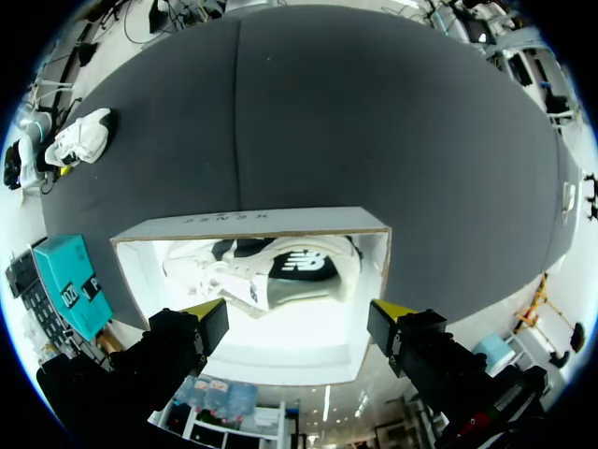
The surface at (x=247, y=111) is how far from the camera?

The surface at (x=247, y=111) sits about 23.7 cm away.

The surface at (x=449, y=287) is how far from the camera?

The surface at (x=449, y=287) sits about 32.0 cm away.

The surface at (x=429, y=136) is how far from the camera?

The surface at (x=429, y=136) sits about 23.8 cm away.

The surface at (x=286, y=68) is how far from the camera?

The surface at (x=286, y=68) sits about 21.5 cm away.

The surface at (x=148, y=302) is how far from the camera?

The surface at (x=148, y=302) sits about 25.8 cm away.

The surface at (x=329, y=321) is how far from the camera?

The surface at (x=329, y=321) sits about 33.5 cm away.

